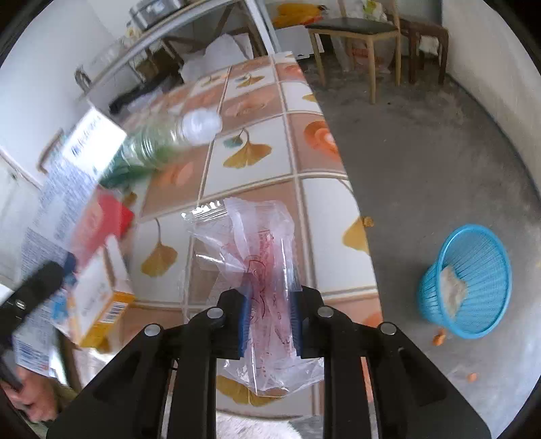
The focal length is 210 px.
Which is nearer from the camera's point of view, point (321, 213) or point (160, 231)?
point (321, 213)

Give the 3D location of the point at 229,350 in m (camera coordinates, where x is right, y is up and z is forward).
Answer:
(-0.014, -0.045, 0.062)

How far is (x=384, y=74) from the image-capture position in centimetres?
94.4

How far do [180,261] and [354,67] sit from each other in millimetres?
1529

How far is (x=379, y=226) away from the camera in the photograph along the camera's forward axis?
59.8 centimetres

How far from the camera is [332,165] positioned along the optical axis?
170 mm

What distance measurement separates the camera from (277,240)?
111 millimetres

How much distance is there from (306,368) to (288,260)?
6.6 centimetres

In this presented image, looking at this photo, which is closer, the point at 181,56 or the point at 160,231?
the point at 160,231

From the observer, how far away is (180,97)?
392 mm

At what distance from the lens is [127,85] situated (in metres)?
1.45

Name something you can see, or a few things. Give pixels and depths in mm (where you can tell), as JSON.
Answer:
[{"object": "blue mesh basket", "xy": [470, 280]}, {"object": "tile-patterned tablecloth", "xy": [256, 148], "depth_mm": 201}, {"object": "crumpled clear plastic wrapper", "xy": [256, 236]}]

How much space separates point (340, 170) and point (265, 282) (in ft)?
0.39

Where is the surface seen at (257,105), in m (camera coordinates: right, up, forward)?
(-0.015, 0.158, 0.246)

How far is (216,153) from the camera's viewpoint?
0.22 metres

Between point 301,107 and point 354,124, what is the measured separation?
770mm

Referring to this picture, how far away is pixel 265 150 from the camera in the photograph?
195mm

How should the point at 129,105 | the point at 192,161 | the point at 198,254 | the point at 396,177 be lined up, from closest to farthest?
the point at 198,254, the point at 192,161, the point at 396,177, the point at 129,105
